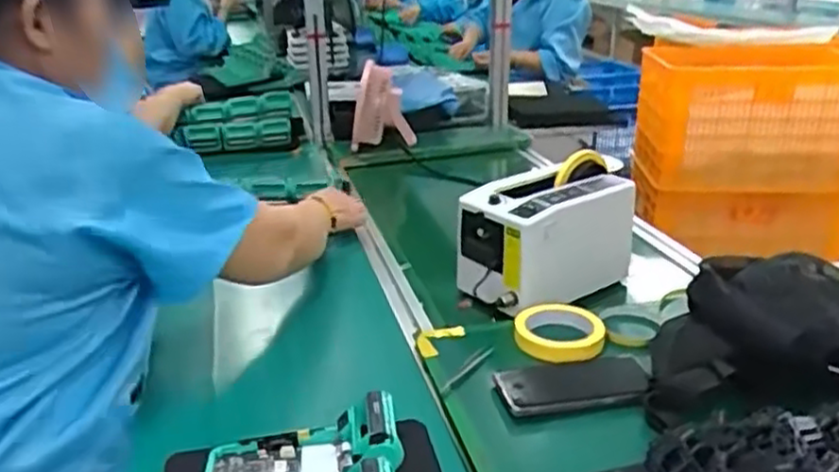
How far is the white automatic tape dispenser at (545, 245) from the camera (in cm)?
98.7
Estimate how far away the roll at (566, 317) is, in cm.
84.3
